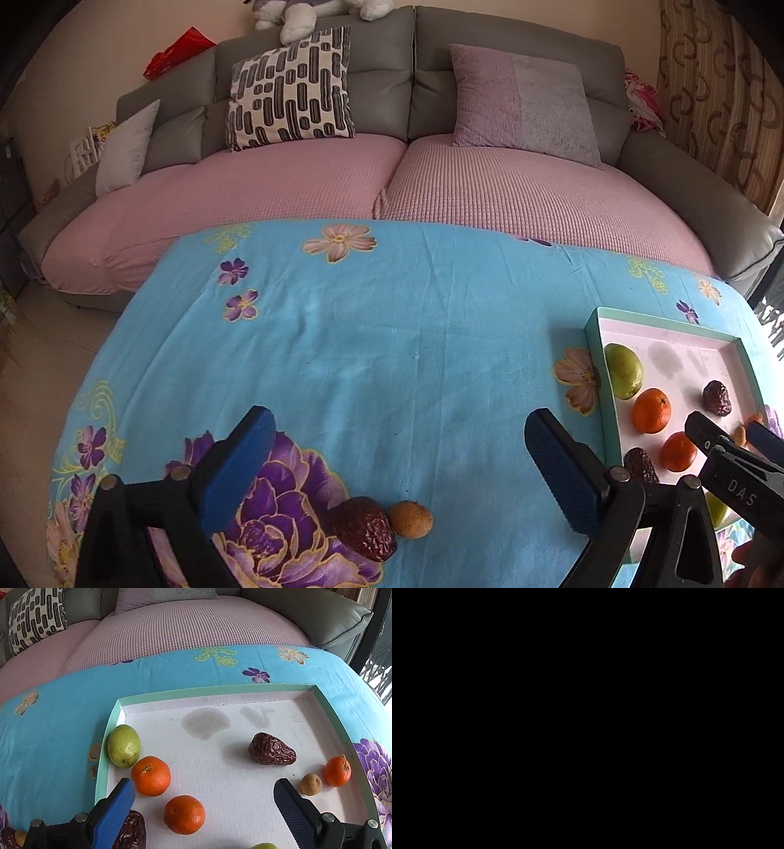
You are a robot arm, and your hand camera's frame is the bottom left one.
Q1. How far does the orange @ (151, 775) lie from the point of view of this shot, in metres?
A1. 0.153m

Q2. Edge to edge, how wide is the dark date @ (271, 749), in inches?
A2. 1.2in

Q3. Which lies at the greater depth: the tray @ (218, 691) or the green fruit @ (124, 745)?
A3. The tray

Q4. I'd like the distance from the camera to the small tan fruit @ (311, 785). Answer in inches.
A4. 6.1in

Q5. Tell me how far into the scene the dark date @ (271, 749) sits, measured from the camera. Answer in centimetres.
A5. 17.1cm

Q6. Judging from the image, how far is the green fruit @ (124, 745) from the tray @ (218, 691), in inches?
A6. 5.3in

